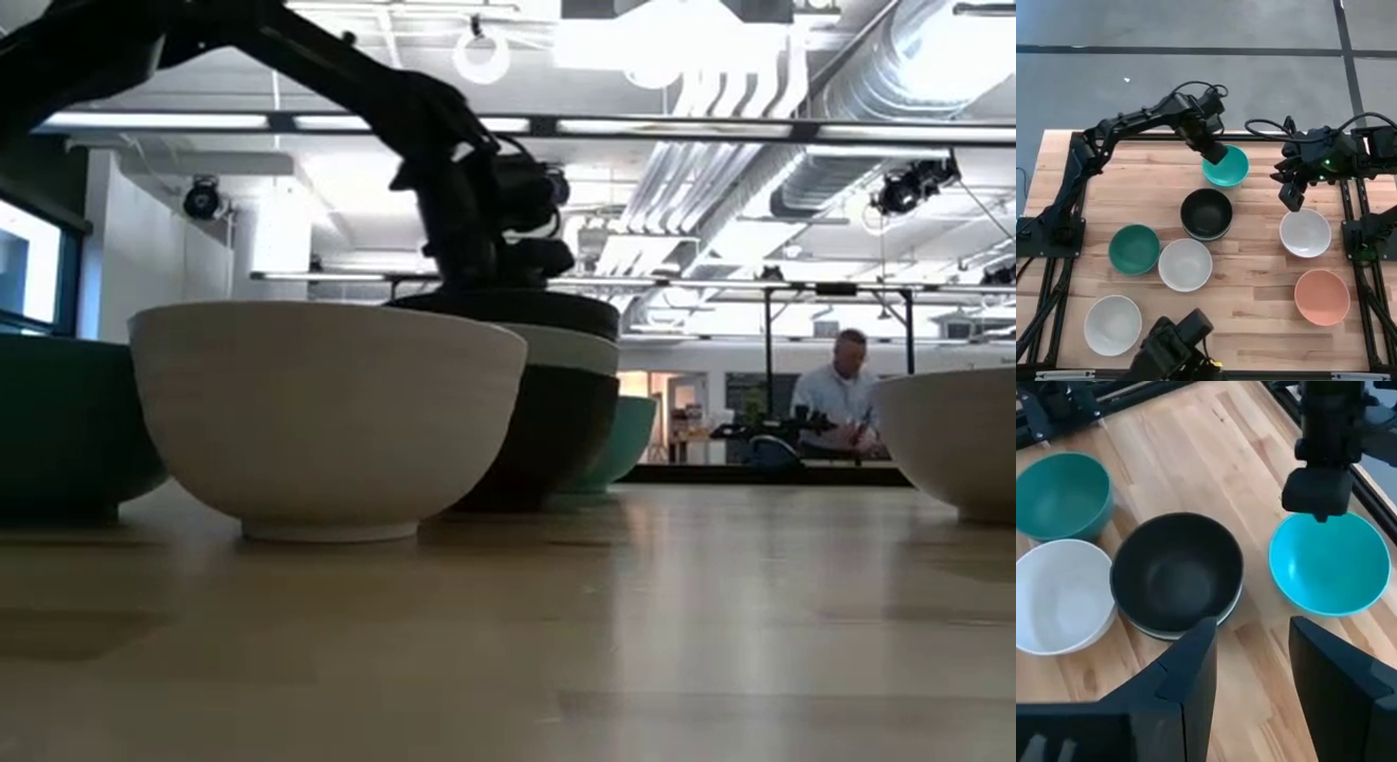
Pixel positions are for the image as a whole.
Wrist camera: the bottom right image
The gap between the jaw tips and the bowl @ x=1329, y=563 is about 40.7 centimeters.
